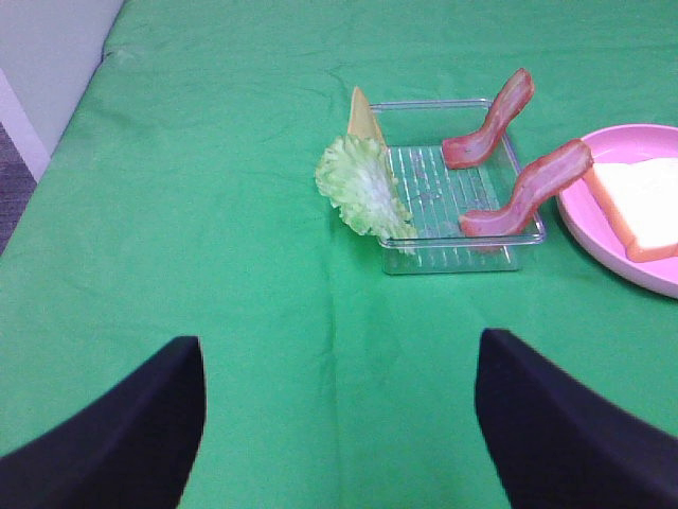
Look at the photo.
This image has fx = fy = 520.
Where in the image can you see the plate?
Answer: (594, 229)
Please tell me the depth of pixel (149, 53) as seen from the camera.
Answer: 70.7 centimetres
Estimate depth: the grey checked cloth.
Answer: not in the image
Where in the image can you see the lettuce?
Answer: (363, 188)
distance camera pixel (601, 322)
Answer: 41.8 centimetres
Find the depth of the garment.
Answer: no garment in this image
